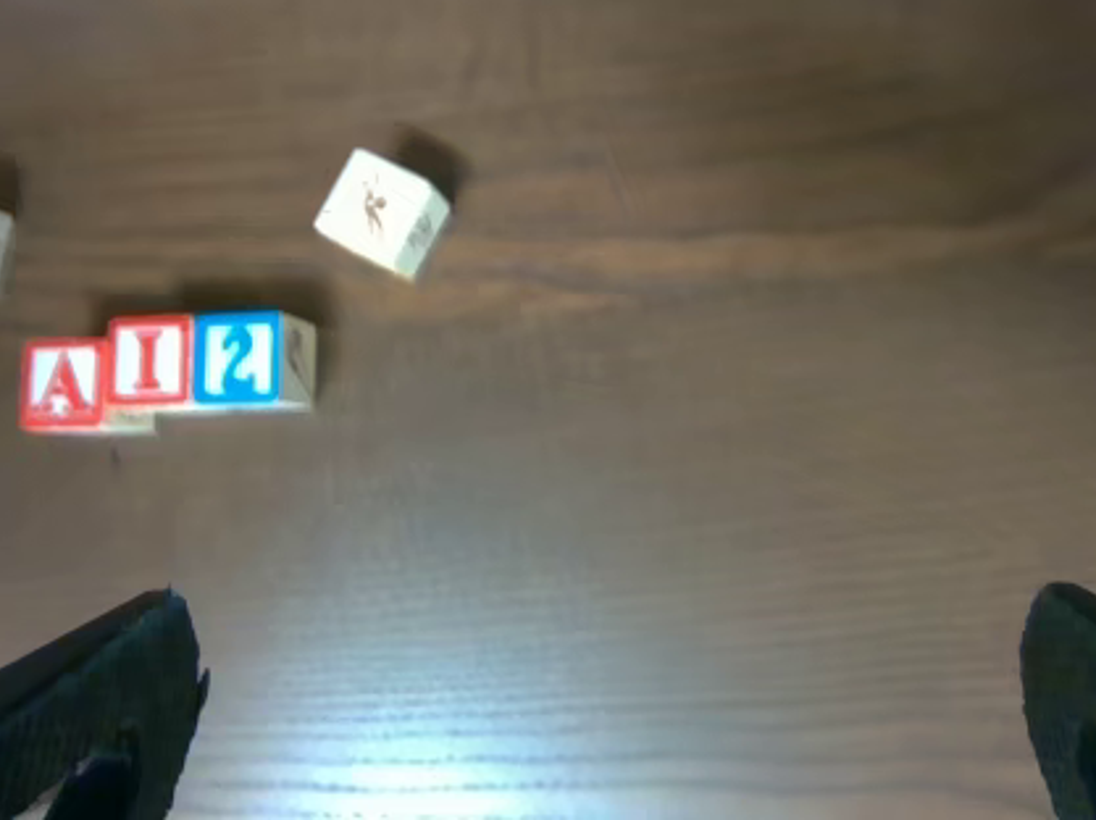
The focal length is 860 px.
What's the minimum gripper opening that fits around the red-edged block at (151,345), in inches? approx. 1.1 inches
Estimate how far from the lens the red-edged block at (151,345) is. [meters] approx. 0.280 meters
